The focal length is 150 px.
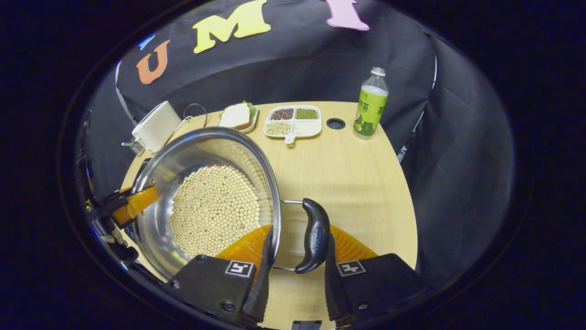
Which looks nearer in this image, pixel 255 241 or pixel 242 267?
pixel 242 267

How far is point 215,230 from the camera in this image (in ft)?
0.585

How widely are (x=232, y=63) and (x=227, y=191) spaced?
0.605 meters

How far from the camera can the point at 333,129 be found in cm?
39.7

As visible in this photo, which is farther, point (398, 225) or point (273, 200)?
point (398, 225)

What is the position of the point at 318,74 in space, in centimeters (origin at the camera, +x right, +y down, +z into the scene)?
(10.1, -44.1, 49.1)

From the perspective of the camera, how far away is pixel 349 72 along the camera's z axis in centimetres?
46.4

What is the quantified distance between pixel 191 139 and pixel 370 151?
0.391m

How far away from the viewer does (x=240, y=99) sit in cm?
59.5

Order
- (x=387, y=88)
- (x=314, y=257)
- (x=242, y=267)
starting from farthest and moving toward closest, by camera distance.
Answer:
(x=387, y=88)
(x=314, y=257)
(x=242, y=267)

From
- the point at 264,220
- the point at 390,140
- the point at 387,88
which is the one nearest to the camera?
the point at 264,220

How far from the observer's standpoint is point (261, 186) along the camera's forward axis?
18.0 cm

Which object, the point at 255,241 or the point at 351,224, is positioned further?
the point at 351,224

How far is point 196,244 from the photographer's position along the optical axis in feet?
0.534

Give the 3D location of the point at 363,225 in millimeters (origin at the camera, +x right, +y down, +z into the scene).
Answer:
(131, 121, 238)

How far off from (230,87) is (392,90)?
75.4cm

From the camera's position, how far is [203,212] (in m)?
0.193

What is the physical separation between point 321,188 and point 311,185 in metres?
0.023

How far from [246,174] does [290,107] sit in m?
0.362

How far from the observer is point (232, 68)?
1.467ft

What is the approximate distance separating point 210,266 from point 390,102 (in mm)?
844

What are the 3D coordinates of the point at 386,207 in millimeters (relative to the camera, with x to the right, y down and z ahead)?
(189, 90, 251)

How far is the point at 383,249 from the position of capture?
0.657 feet
